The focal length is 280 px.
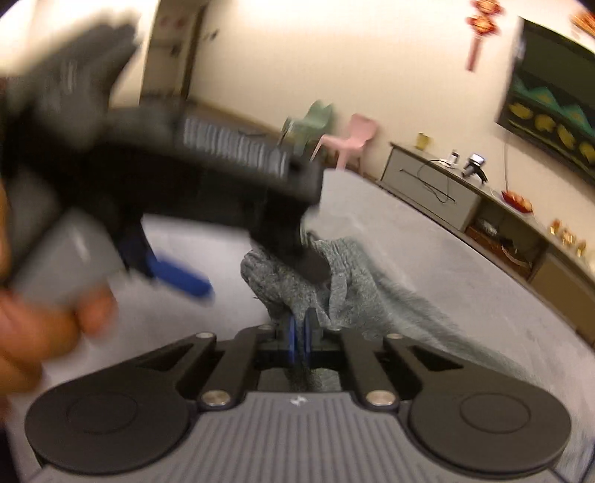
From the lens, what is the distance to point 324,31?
2.078 m

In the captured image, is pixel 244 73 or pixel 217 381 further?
pixel 244 73

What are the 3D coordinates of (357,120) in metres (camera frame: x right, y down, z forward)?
(0.508, -1.176, 2.168)

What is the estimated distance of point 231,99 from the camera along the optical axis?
139.18 inches

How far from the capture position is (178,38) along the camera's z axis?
285.3cm

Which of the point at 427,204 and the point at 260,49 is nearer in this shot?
the point at 427,204

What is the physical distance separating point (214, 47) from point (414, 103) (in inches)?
133.02

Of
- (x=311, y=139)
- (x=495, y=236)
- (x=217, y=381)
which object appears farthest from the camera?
(x=311, y=139)

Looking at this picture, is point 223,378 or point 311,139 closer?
point 223,378

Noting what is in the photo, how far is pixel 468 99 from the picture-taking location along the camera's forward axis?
1.421 m

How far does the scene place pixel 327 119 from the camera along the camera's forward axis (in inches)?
89.41

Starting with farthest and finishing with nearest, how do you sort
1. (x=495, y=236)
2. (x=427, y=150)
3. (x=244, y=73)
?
(x=244, y=73), (x=427, y=150), (x=495, y=236)

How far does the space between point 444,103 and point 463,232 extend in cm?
98.0

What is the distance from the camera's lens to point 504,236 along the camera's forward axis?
1321 mm

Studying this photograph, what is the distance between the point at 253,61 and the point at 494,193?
3269mm

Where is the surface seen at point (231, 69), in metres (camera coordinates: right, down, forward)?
(-1.015, -2.753, 3.318)

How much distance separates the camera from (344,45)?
1.995 m

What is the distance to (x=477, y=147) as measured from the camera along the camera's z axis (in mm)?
1495

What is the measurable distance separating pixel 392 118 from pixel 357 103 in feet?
1.303

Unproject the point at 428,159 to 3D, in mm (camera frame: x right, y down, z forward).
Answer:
(800, -590, 1503)

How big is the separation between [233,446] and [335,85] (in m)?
2.768

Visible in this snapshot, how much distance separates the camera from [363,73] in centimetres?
198.4

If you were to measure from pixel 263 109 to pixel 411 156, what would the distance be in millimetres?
2253
